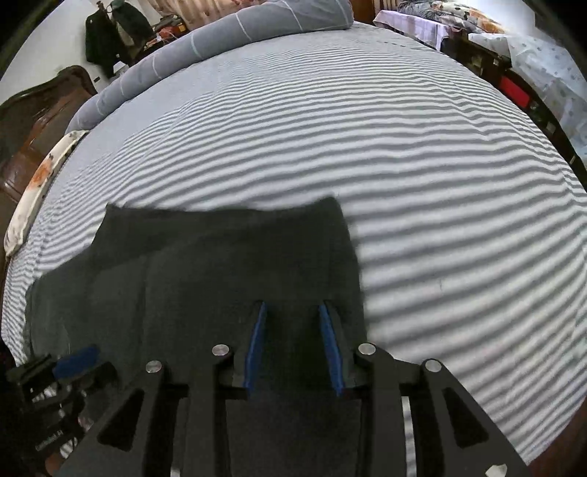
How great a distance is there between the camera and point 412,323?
0.382 ft

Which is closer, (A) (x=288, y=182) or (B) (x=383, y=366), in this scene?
(B) (x=383, y=366)

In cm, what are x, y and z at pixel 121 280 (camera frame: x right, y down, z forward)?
(-15.7, 2.8, 16.1)

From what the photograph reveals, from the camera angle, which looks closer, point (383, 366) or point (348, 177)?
point (383, 366)

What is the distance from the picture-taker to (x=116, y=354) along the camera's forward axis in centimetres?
12.8

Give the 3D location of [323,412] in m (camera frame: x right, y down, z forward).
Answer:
(0.017, 0.094, 0.106)

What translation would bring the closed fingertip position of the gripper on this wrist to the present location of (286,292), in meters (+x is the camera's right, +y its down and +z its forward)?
(-0.005, -0.010, 0.008)

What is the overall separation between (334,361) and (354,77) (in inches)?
14.84

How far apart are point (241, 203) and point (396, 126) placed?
7.03 inches

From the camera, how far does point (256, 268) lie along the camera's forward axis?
0.148m

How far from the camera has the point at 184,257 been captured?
16.3 centimetres

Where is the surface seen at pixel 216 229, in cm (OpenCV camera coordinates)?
(-6.0, -1.6, 16.9)

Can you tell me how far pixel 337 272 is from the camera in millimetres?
138

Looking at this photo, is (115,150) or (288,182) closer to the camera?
(288,182)

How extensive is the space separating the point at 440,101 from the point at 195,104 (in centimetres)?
40.5

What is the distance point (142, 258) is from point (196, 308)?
79 millimetres

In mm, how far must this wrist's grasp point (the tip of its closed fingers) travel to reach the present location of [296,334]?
13

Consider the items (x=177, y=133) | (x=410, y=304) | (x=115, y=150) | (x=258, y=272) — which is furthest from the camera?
(x=115, y=150)

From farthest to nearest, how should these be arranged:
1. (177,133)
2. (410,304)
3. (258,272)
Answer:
(177,133), (258,272), (410,304)

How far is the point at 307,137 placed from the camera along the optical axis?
8.06 inches

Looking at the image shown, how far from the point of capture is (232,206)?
7.00 inches

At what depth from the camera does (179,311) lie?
14.2cm

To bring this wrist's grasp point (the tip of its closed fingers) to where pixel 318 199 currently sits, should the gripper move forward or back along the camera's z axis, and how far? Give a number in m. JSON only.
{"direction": "forward", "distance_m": 0.036}

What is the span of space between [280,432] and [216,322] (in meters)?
0.082

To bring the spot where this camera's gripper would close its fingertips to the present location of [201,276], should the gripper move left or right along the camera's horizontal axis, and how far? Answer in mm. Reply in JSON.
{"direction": "left", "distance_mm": 67}

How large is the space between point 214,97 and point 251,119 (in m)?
0.157

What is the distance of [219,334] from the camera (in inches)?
5.17
